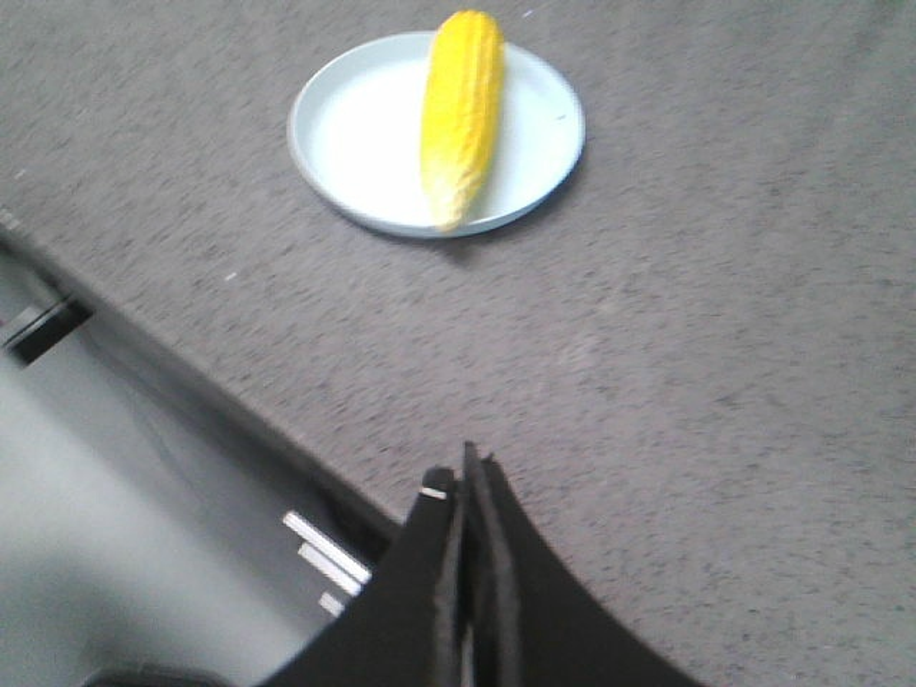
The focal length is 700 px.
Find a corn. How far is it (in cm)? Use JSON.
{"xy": [465, 57], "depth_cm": 43.3}
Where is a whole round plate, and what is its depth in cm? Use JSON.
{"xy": [354, 118], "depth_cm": 47.1}
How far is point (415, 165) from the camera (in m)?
0.446
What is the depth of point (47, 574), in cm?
115.3
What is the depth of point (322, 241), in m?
0.413
